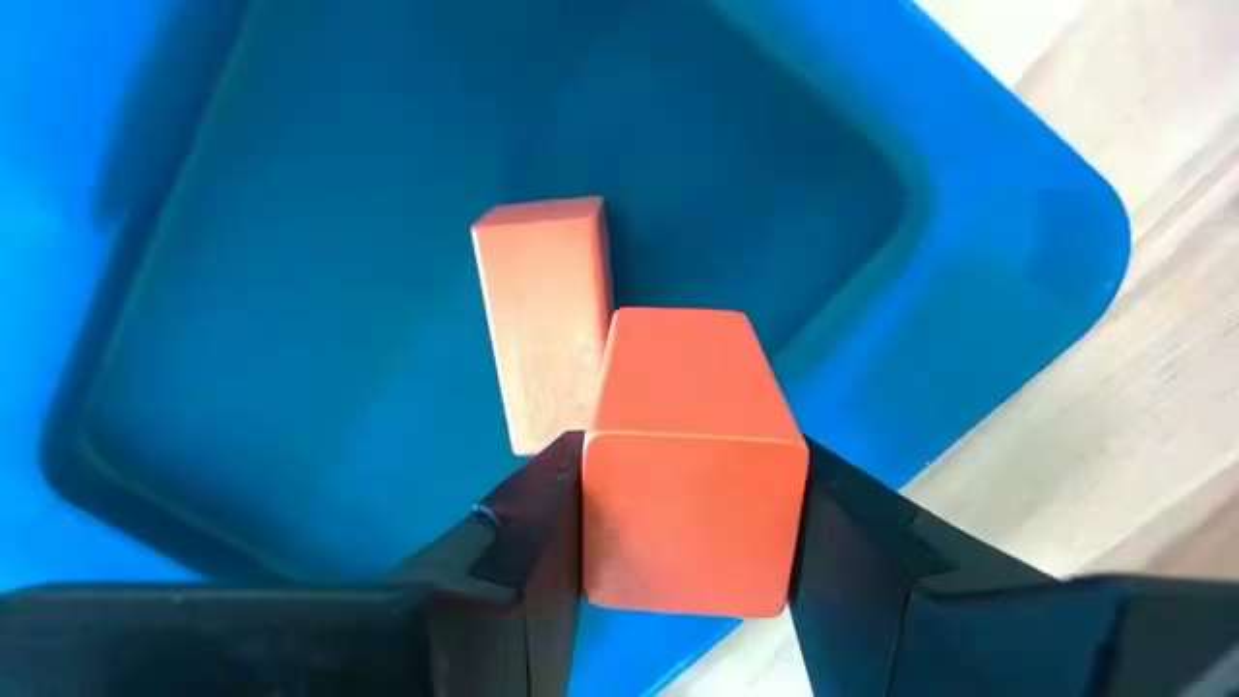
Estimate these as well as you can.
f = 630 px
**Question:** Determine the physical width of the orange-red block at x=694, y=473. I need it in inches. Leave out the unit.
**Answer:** 1.2

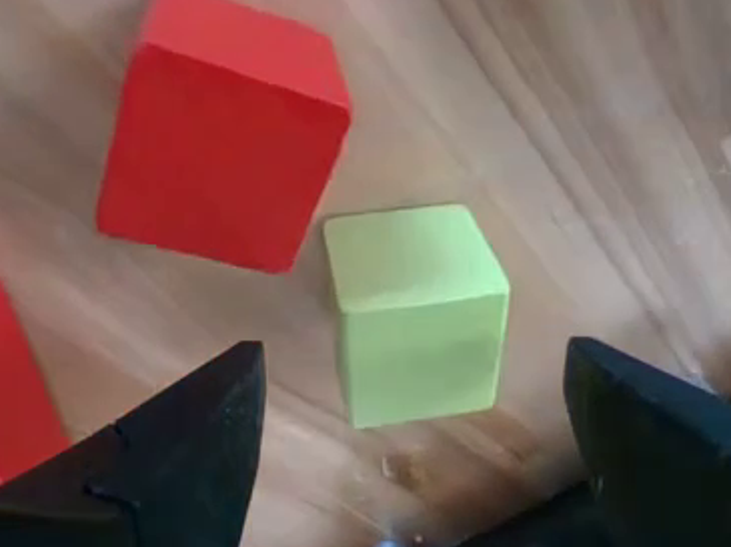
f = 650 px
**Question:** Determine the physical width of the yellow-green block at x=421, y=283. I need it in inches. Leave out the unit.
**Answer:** 1.1

